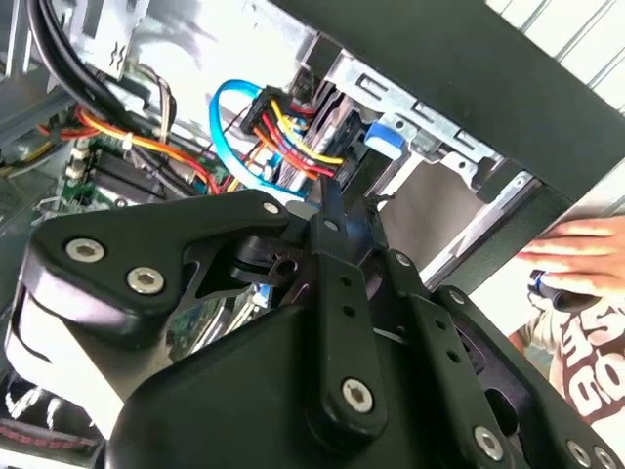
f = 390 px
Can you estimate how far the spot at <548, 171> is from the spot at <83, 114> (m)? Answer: 0.251 m
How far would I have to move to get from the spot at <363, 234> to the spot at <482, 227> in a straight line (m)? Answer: 0.077 m
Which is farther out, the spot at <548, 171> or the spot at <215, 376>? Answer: the spot at <548, 171>
